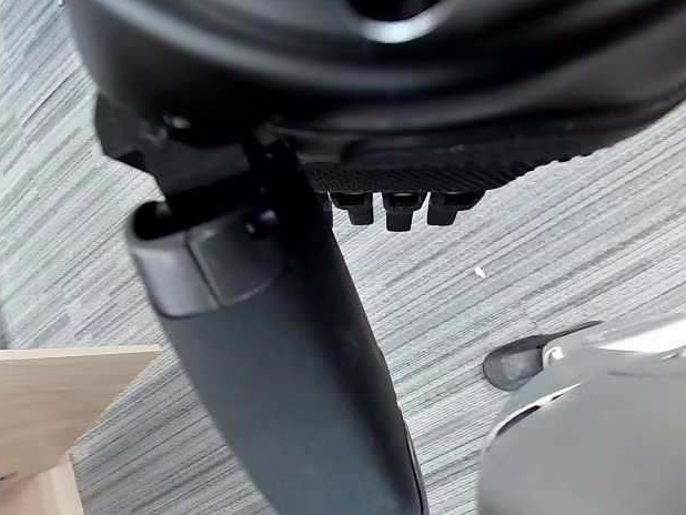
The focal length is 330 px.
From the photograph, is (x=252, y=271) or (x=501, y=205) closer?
(x=252, y=271)

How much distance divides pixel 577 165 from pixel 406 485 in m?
0.607

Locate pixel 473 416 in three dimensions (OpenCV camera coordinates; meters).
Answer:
(0.213, 0.260, 0.540)

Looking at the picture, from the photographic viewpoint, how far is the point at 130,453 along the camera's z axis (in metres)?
0.772

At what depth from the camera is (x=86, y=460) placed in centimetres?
82.1

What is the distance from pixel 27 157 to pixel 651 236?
1.536 metres

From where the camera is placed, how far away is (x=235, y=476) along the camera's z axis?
0.673 metres

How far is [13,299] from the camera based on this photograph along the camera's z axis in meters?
0.989

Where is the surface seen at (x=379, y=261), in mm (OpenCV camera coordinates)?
(68, 7, 621)

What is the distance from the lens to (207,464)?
2.291ft

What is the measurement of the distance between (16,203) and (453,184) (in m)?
1.399

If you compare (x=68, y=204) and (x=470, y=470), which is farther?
(x=68, y=204)

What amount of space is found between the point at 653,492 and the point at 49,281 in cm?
123.1

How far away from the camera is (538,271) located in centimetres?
52.8

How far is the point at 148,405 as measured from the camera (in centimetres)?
76.6

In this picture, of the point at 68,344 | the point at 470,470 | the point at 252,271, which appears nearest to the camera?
the point at 252,271

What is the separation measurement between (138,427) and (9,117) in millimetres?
1094

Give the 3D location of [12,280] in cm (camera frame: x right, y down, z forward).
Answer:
(-97.8, 6.8, 99.9)

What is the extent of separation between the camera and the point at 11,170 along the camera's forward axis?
1053mm

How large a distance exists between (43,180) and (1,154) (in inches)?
10.95

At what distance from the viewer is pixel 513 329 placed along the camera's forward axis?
53.2 cm

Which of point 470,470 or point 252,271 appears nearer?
point 252,271

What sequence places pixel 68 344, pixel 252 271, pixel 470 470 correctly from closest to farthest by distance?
pixel 252 271
pixel 470 470
pixel 68 344
